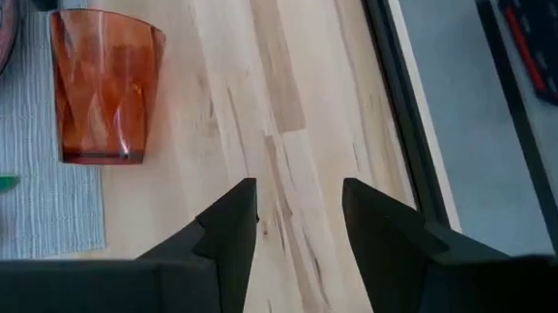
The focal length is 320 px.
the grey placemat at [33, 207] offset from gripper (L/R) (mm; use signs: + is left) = +227
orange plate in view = false
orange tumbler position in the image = [103, 86]
